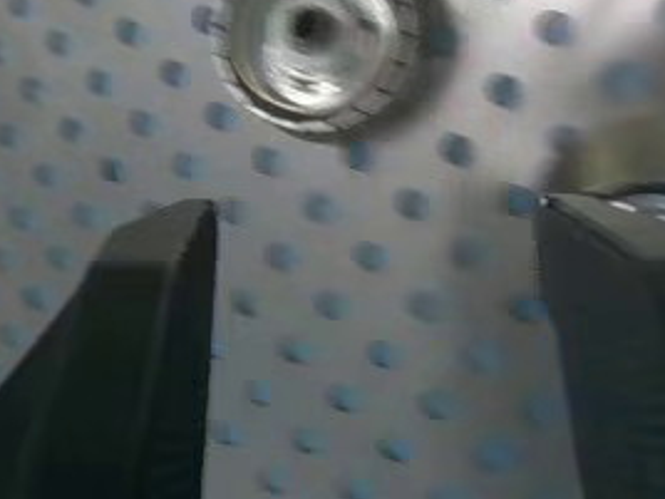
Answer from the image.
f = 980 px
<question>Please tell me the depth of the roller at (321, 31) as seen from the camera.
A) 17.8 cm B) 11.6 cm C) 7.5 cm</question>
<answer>A) 17.8 cm</answer>
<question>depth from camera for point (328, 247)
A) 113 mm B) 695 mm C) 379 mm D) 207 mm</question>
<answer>D) 207 mm</answer>
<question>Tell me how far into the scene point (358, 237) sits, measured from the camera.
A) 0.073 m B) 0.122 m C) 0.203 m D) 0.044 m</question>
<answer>C) 0.203 m</answer>
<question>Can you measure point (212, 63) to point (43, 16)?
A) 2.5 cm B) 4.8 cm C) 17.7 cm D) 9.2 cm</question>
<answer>B) 4.8 cm</answer>
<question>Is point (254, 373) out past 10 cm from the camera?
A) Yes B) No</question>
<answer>A) Yes</answer>
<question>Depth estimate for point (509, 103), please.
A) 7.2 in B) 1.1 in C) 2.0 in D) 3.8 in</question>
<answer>A) 7.2 in</answer>
